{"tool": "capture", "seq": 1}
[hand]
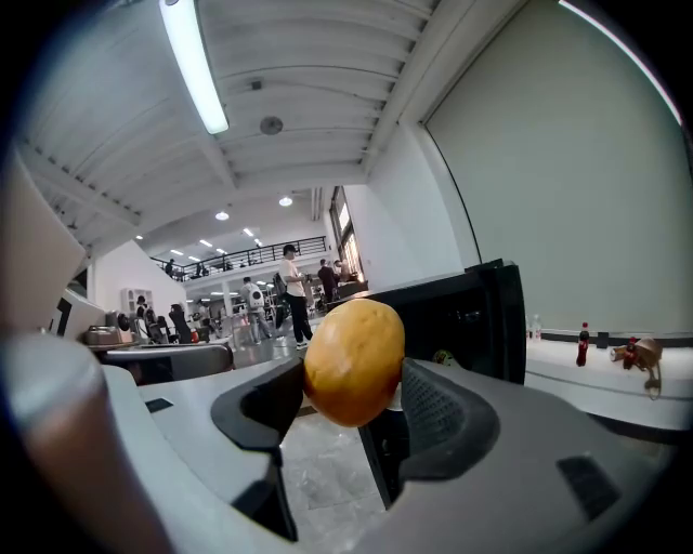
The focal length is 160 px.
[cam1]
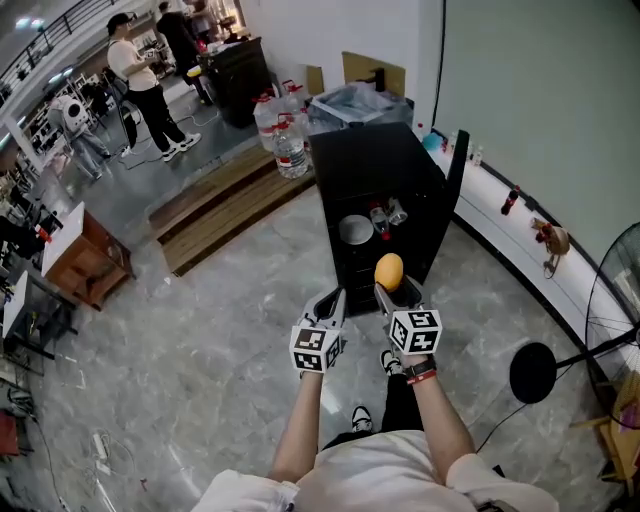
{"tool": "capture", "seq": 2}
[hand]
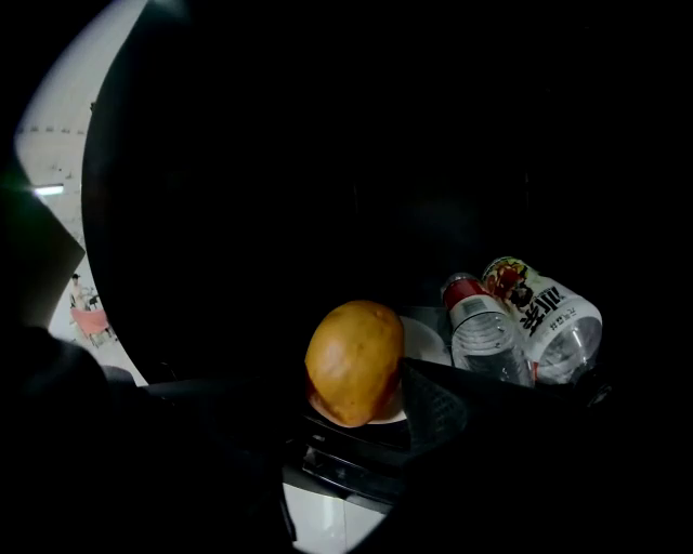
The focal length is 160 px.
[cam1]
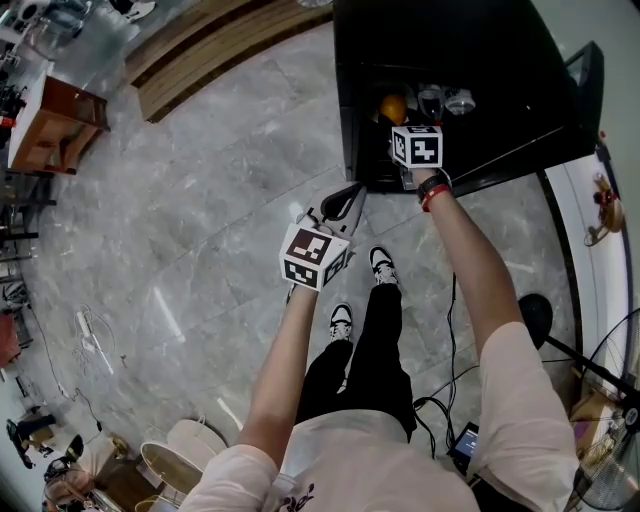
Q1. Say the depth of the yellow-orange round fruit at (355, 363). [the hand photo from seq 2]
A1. 3.2 inches

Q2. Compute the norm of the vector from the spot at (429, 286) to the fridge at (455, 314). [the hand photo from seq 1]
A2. 6.7 inches

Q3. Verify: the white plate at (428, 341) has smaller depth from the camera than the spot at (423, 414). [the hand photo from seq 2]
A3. no

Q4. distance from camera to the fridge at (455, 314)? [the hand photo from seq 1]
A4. 16.7 inches

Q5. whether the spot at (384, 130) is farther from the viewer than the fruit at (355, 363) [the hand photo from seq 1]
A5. yes

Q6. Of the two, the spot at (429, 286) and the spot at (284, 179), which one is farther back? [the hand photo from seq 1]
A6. the spot at (284, 179)

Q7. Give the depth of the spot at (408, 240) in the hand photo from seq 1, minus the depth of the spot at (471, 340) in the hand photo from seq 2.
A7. 72.4 inches

